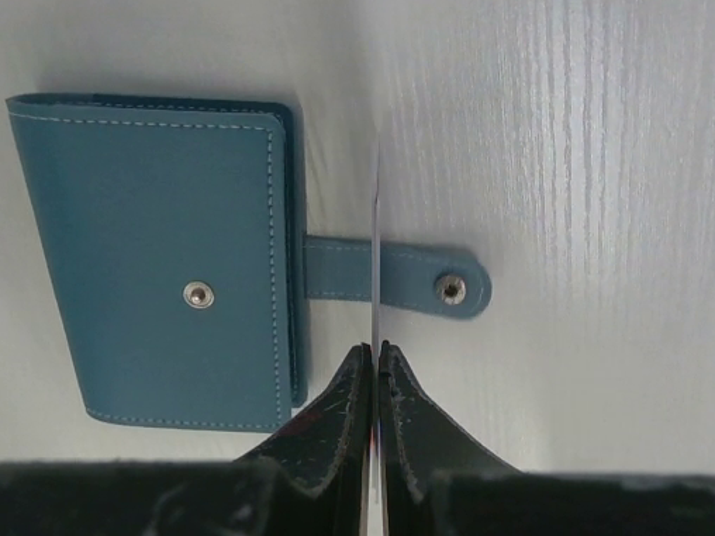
(1) How far does the camera sit from the surface at (49, 335)?
Solution: The surface at (49, 335) sits about 7.9 inches away.
(2) distance from the surface at (487, 386) to the surface at (87, 166)?
Solution: Estimated: 5.6 inches.
(3) For this image, determine the depth of the surface at (87, 166).
Solution: Depth: 6.0 inches.
(4) Of the two, the surface at (86, 35) and the surface at (487, 386), which is closest to the camera?
Solution: The surface at (86, 35) is closer to the camera.
(5) Is it more than 9.7 inches from the camera to the surface at (282, 65)? (yes/no)
Solution: No.
(6) How far from the camera would you say the surface at (162, 51) is?
Solution: Its depth is about 6.1 inches.
(7) Range to the surface at (54, 170)?
Solution: 6.1 inches or so.
(8) what is distance between the surface at (282, 65) and the surface at (86, 35)
Solution: Just about 2.1 inches.
